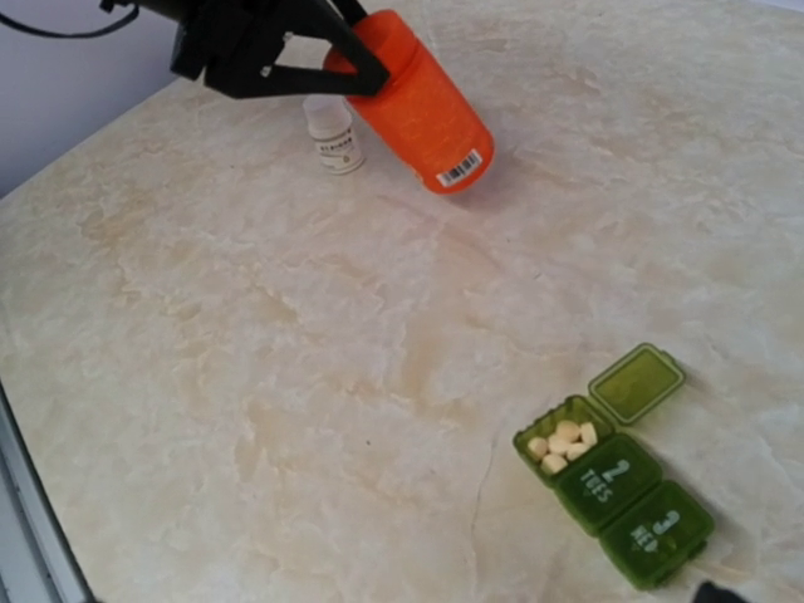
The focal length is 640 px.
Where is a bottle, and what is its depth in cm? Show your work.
Position in the image: (420, 113)
Opposite edges: (378, 133), (447, 76)
Apparent size = √((447 - 378)² + (133 - 76)²) = 89 px
Physical size ≈ 5.1 cm
Depth = focal length · physical size / apparent size = 640 · 5.1 / 89 = 36.7 cm
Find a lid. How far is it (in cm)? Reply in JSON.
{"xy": [646, 376], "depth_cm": 28.4}
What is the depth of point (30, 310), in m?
0.48
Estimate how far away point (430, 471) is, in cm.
30.2
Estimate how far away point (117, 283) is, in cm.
47.3
